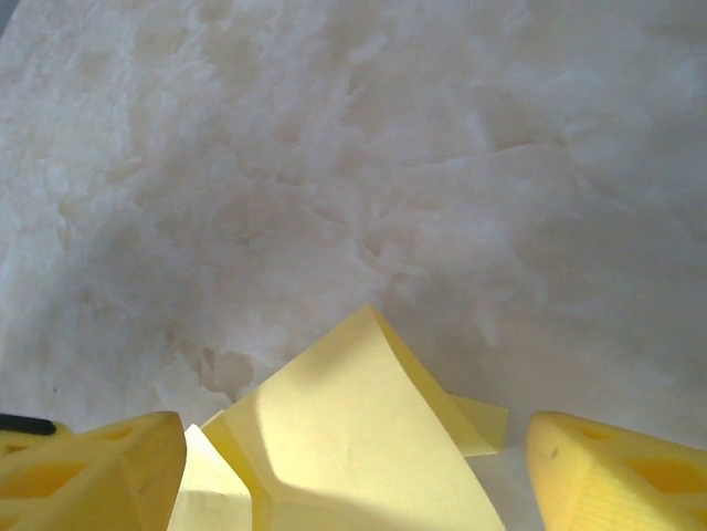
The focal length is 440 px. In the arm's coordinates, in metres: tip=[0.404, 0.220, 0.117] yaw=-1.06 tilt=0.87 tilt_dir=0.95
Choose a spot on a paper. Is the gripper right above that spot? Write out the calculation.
Paper: pixel (339, 445)
Where the gripper would land: (449, 423)
Offset right in the picture ~ -0.045 m
Offset up in the picture ~ -0.009 m
Picture right, in the arm's axes = (cos(yaw), sin(yaw)) = (cos(-1.06), sin(-1.06)) = (0.489, -0.872)
Picture up, in the arm's axes = (-sin(yaw), cos(yaw)) = (0.872, 0.489)
Move = offset right * picture right + offset up * picture up = -0.045 * (0.489, -0.872) + (-0.009) * (0.872, 0.489) = (-0.030, 0.035) m
New position = tip + move = (0.404, 0.220) + (-0.030, 0.035) = (0.374, 0.255) m
Length of the move = sqrt((-0.030)**2 + 0.035**2) = 0.046 m
Lined up (within 0.02 m)? 0.046 >= 0.02, so no
